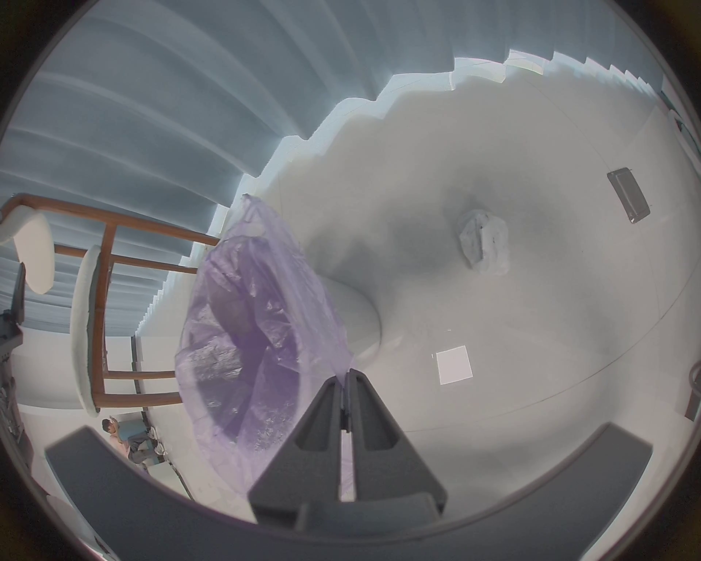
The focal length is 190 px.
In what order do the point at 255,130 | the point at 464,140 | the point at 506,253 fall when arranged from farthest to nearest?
the point at 255,130, the point at 464,140, the point at 506,253

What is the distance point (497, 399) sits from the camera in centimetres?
22.6

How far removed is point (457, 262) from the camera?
0.29m

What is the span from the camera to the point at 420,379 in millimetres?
290

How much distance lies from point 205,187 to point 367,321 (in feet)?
2.14

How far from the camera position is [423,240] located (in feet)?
1.05

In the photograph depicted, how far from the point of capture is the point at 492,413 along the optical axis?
0.23 metres

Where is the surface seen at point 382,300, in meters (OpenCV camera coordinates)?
(0.060, 0.036, 0.341)

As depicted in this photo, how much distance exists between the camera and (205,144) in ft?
1.16

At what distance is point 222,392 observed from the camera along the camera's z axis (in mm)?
163

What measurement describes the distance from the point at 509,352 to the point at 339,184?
0.48m

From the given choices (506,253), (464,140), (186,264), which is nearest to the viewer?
(506,253)

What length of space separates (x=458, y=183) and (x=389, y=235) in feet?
0.55

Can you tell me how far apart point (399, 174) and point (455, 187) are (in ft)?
0.39

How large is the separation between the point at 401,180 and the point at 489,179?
6.82 inches

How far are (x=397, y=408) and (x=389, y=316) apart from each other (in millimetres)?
169

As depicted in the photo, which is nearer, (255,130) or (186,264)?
(255,130)

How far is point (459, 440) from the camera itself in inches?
9.35

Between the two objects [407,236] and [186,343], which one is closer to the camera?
[186,343]

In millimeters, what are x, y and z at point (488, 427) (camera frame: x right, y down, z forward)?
(233, 245, 221)

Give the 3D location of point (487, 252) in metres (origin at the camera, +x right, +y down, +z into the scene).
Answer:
(0.173, -0.035, 0.203)

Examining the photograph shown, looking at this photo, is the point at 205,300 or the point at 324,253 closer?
the point at 205,300

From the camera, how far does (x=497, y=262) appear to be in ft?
0.79
